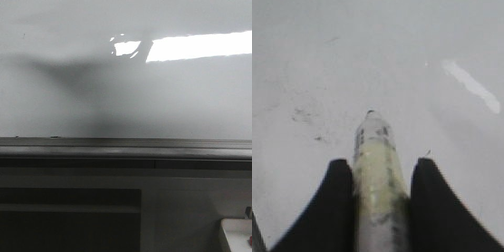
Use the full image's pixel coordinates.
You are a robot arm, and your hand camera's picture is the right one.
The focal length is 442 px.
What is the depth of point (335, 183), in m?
0.098
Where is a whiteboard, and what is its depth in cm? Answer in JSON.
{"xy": [454, 1], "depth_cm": 26.3}
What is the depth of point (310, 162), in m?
0.297
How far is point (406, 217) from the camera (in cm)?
9.2
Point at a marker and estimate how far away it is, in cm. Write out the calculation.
Pixel: (380, 200)
Endpoints: (356, 205), (405, 205)
Size in the image = 405 - 356 = 49 px
Actual size ≈ 1.0 cm
Distance = focal length * actual size / size in the image = 442 * 1.0 / 49 = 9.0 cm
